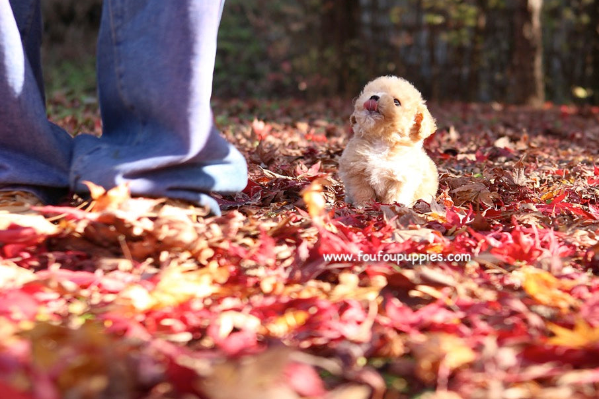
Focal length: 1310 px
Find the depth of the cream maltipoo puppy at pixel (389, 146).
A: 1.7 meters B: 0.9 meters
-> A
